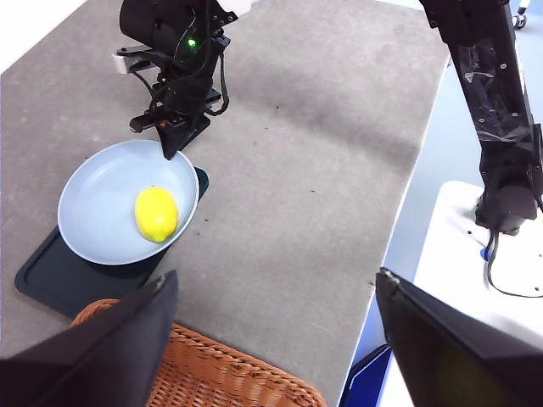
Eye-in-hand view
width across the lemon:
5.7 cm
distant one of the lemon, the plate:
the plate
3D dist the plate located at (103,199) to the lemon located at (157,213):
13.3 cm
